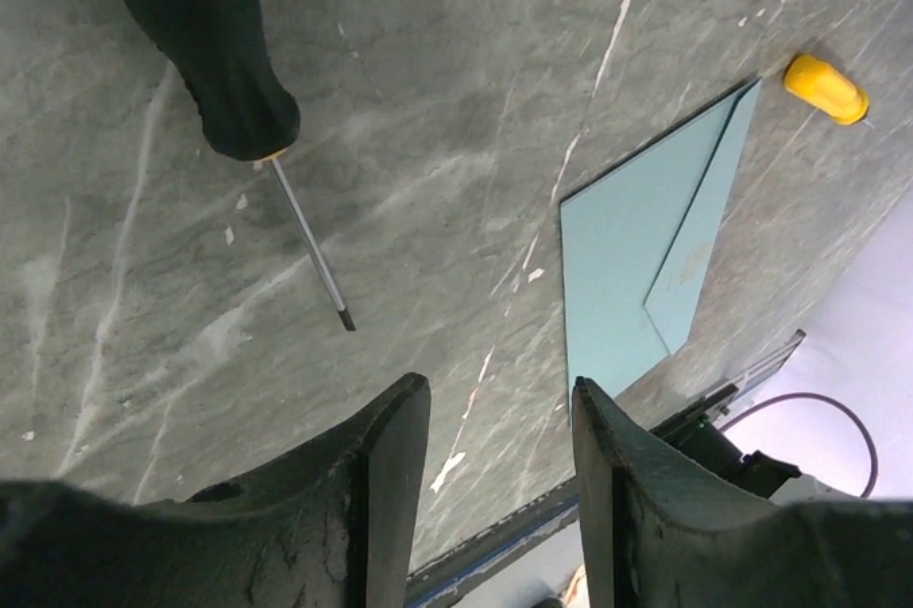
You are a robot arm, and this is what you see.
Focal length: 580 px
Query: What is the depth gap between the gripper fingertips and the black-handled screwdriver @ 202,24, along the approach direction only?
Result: The black-handled screwdriver @ 202,24: 0.9 centimetres.
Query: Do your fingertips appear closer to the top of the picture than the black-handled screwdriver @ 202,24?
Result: No.
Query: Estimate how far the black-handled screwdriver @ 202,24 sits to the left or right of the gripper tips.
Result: For the black-handled screwdriver @ 202,24: 4.3 centimetres to the left.
